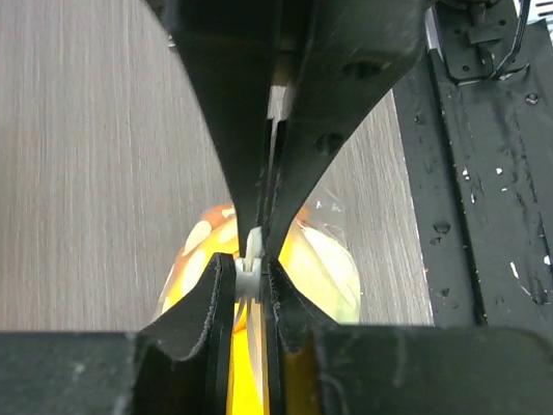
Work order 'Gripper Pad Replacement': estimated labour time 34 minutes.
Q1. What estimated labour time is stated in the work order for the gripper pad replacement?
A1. 34 minutes

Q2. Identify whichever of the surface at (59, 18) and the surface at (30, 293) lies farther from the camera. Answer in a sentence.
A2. The surface at (59, 18) lies farther out.

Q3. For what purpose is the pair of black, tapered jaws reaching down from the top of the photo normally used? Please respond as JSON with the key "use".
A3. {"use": "gripping and holding objects"}

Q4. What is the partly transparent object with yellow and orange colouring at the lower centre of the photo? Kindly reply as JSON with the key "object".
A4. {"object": "bag"}

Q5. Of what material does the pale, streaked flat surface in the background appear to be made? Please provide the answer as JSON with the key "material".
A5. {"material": "wood or wood-effect laminate"}

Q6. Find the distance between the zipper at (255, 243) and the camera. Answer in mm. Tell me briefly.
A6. 148 mm from the camera.

